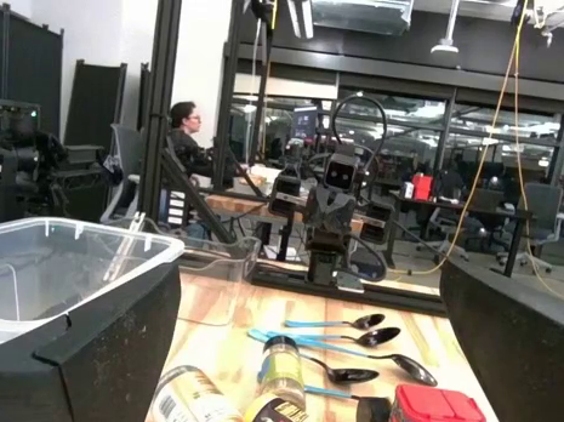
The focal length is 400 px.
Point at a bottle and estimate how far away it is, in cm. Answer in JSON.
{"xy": [280, 380], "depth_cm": 40.3}
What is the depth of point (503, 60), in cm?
445.5
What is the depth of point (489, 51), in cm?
445.4
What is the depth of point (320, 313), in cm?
69.1
